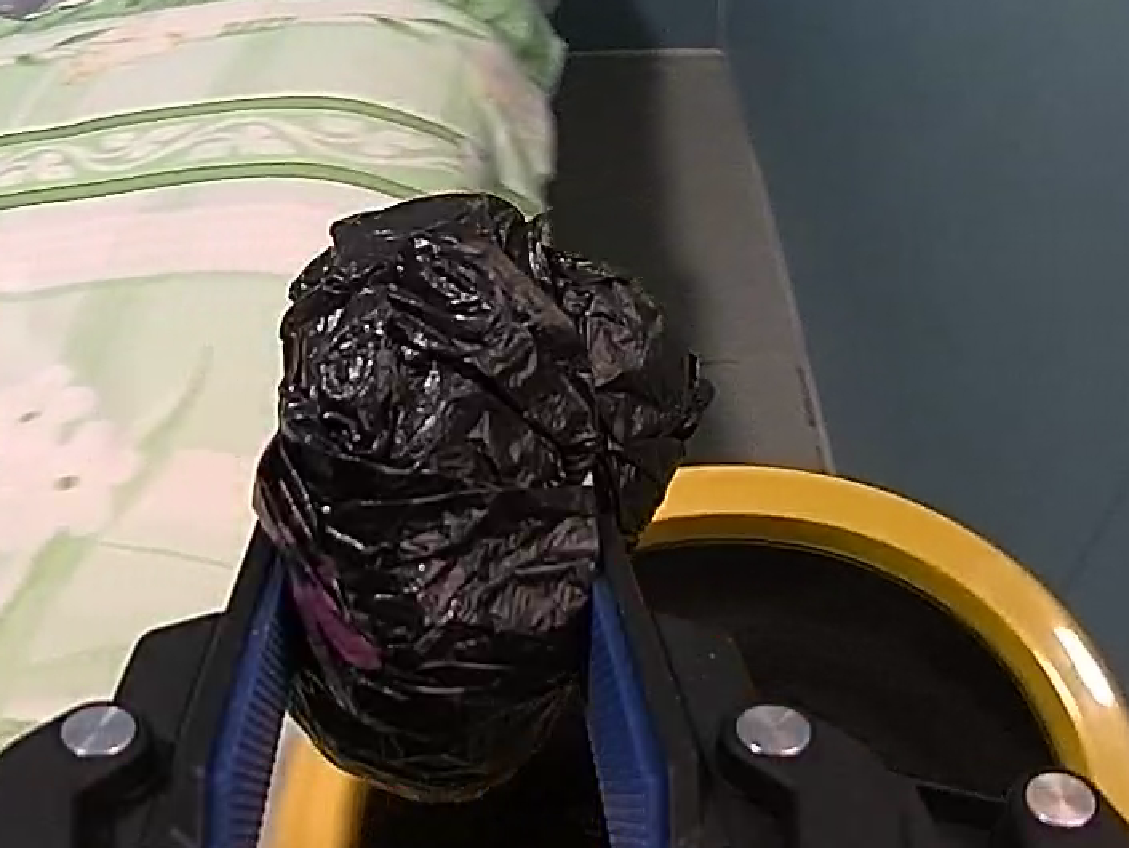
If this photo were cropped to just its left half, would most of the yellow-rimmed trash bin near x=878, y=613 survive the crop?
no
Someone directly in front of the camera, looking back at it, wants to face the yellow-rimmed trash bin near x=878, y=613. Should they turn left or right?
left
